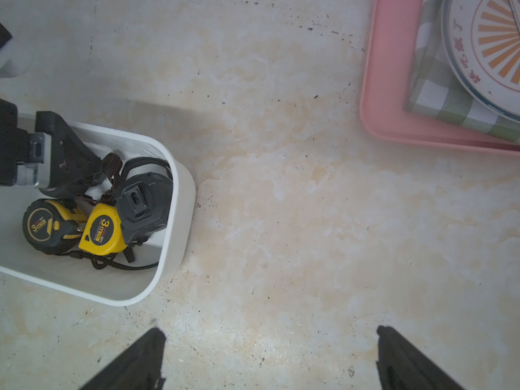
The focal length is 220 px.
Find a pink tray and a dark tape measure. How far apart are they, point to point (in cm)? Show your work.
Pink tray: at (388, 122), depth ≈ 25.5 cm
Dark tape measure: at (54, 218), depth ≈ 26.3 cm
Offset across the image ≈ 41.1 cm
Depth offset = 26.3 - 25.5 = 0.8 cm
Straight-line distance = √(offset across the image² + depth offset²) = √(41.1² + 0.8²) = 41.1 cm
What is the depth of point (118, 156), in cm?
28.4
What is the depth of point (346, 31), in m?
0.268
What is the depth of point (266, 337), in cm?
26.5
